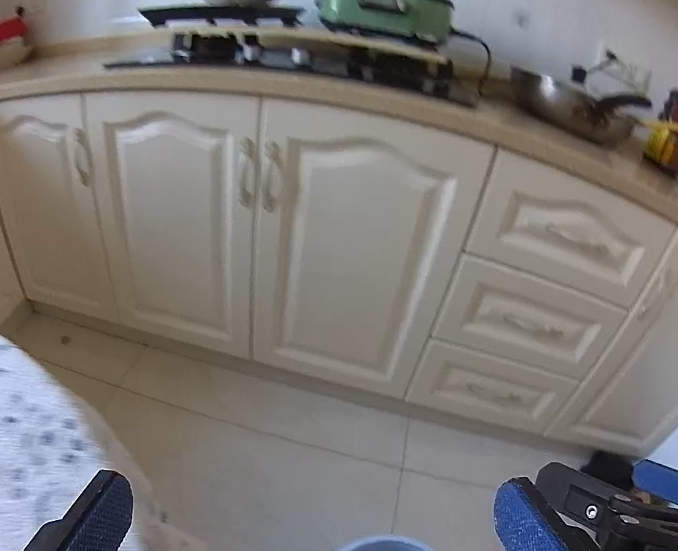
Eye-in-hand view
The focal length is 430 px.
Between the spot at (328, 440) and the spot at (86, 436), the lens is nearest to the spot at (86, 436).
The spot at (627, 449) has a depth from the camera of 1036mm.
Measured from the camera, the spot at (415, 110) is 701mm away.
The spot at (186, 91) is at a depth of 743mm.
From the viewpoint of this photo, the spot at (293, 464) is 937mm away.
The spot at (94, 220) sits 941mm from the camera.
